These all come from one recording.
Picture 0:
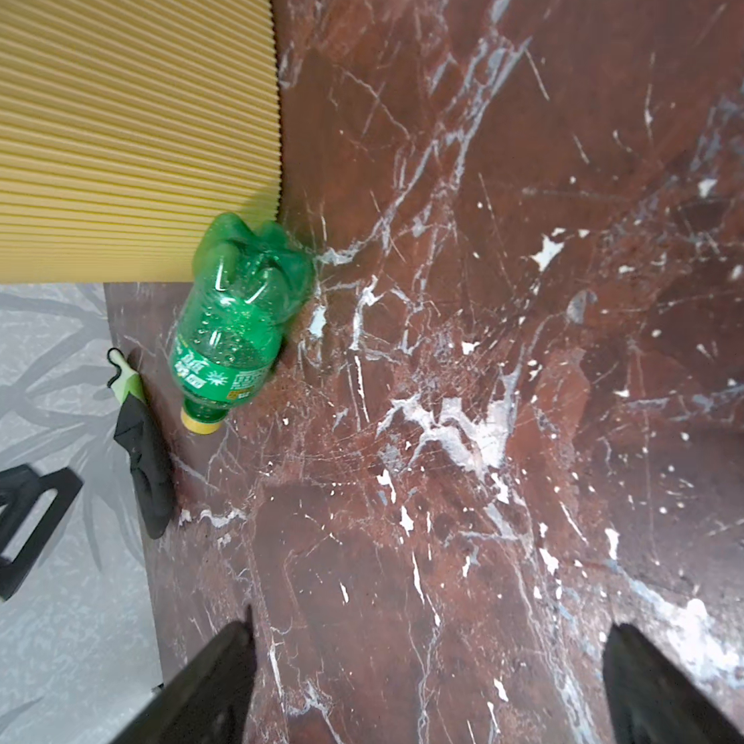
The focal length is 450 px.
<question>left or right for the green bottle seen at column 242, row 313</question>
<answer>left</answer>
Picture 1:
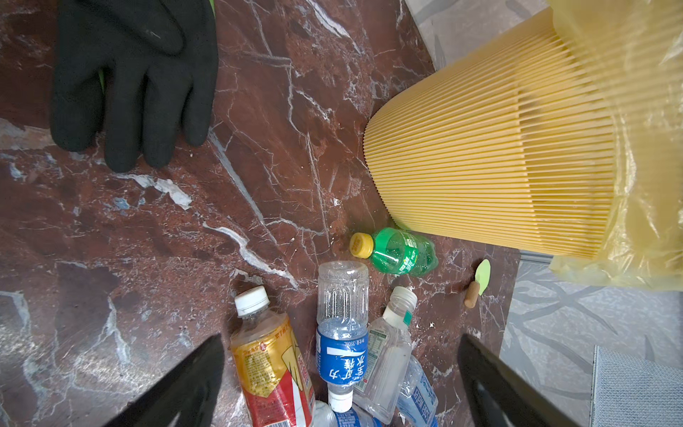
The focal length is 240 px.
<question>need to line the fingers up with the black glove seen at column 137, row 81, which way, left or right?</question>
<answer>left</answer>
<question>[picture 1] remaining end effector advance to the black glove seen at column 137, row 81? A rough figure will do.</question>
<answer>around 15 cm</answer>
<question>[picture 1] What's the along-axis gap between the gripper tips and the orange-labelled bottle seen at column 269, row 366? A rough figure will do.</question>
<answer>around 7 cm</answer>
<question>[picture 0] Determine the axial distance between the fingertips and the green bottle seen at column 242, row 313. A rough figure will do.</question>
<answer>around 18 cm</answer>
